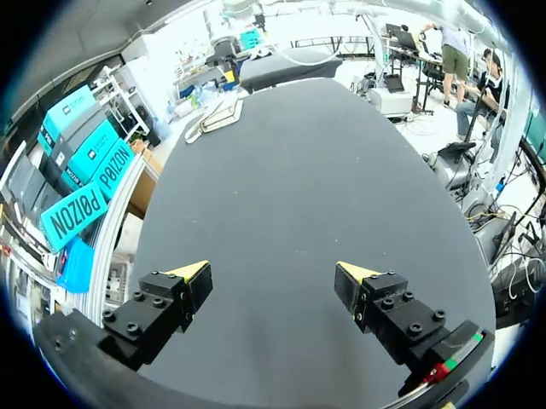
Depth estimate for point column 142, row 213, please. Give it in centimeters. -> approx. 104.8cm
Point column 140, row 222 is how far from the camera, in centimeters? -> approx. 100.4cm
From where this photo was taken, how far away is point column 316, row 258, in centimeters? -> approx. 24.0cm
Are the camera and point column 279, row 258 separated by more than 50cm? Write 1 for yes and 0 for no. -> 0
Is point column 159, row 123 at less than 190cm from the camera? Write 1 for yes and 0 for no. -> 0
